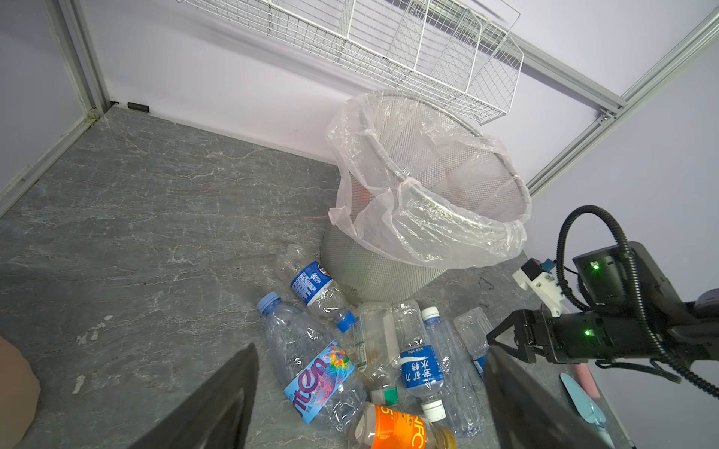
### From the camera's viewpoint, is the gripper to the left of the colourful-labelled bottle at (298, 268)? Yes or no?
No.

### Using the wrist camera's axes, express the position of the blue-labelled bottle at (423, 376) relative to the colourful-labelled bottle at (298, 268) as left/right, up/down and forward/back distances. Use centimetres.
19.6 cm right; 14.5 cm down; 3.4 cm back.

